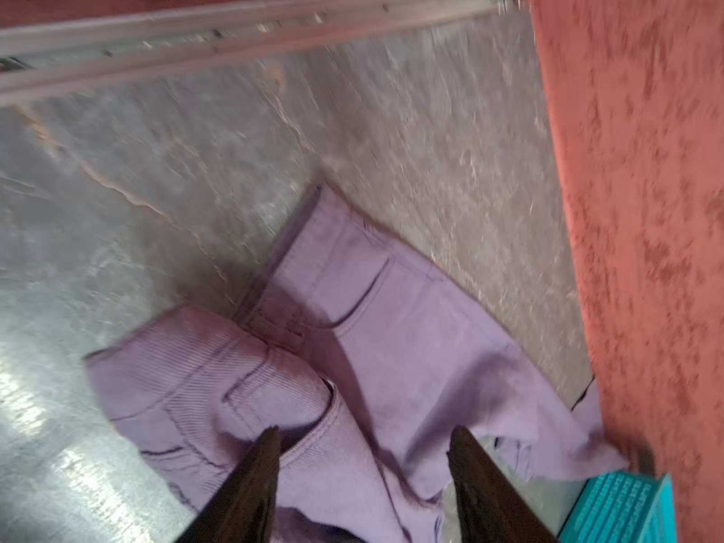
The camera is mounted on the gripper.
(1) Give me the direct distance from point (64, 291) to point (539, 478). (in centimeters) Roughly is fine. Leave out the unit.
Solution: 66
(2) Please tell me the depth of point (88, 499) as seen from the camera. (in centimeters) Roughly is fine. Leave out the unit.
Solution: 19
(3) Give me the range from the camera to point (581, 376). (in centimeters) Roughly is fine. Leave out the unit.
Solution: 58
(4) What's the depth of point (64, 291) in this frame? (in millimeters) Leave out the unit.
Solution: 181
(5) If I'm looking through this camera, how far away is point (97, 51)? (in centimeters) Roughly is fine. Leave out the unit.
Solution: 22
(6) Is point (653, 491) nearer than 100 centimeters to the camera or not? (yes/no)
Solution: yes
